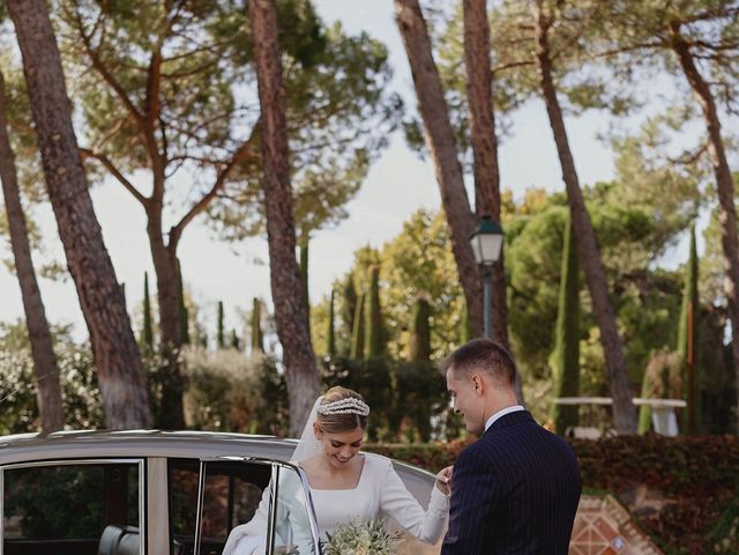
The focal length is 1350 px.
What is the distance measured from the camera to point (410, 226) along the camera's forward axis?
54.2 meters

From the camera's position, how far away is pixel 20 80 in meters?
25.3

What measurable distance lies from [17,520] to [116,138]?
20.3m

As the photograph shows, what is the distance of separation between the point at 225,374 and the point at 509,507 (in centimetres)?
2303

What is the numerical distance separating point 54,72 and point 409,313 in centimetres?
4084

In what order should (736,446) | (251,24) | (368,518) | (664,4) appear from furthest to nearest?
1. (664,4)
2. (251,24)
3. (736,446)
4. (368,518)

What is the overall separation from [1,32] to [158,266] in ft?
19.5

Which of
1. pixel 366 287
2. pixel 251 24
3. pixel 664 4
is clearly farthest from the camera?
pixel 366 287

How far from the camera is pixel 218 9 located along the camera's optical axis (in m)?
25.9

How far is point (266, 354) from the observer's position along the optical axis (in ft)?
90.7

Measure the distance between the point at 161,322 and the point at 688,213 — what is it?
25.2m

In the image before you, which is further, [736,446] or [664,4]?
[664,4]

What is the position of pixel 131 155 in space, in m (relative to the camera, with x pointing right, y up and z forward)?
(-5.05, 2.58, 28.55)

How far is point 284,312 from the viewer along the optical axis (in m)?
16.1

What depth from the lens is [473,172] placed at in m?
18.9

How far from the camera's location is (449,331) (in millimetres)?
51969

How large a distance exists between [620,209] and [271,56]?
31.4 m

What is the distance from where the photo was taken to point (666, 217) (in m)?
46.4

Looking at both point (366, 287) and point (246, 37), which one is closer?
point (246, 37)

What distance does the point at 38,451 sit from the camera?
5.37m

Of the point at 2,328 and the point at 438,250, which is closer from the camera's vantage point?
the point at 2,328

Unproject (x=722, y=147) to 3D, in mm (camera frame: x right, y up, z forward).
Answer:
(7187, 2647, 27484)

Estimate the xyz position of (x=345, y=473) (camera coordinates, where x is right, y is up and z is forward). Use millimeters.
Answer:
(-92, -761, 5246)
